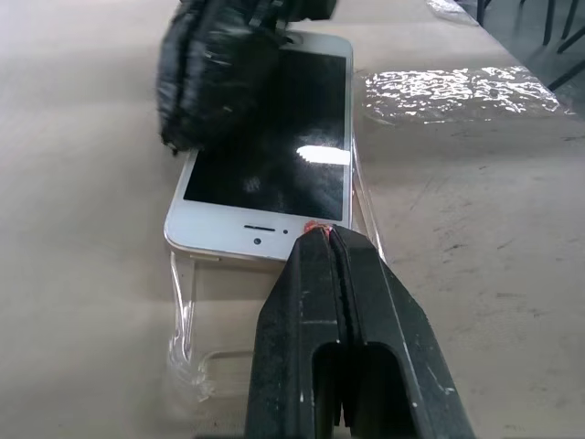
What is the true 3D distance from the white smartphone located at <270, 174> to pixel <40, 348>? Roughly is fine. 8cm
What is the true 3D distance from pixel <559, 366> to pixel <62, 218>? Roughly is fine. 16cm
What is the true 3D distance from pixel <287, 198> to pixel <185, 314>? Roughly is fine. 5cm
